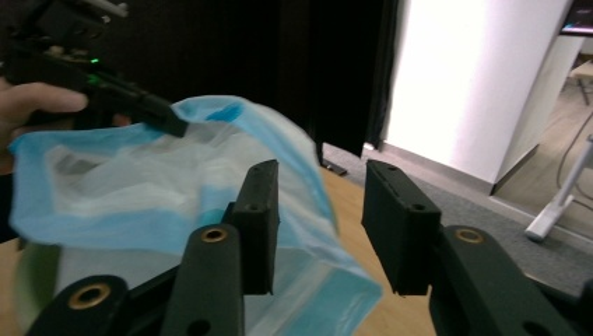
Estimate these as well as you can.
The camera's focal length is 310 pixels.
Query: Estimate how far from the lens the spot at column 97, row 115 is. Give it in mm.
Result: The depth is 248 millimeters.
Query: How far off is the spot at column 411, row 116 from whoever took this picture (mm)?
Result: The camera is 1778 millimeters from the spot at column 411, row 116.
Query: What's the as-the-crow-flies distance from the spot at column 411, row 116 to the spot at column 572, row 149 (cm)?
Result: Around 125.1 centimeters, point to point.
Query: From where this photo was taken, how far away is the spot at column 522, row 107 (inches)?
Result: The spot at column 522, row 107 sits about 55.1 inches away.
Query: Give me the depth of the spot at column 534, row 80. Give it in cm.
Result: The spot at column 534, row 80 sits about 133.5 centimeters away.
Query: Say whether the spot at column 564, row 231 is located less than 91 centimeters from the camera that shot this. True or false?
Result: false
